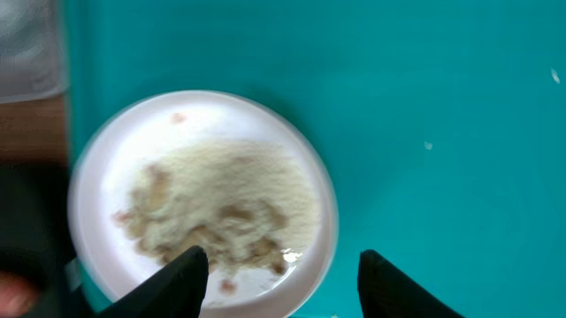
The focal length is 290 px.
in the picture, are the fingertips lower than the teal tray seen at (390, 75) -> yes
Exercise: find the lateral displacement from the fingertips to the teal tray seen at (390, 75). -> 76 mm to the right
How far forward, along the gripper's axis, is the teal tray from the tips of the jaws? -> 138 mm
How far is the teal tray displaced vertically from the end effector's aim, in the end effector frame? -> 37 mm up
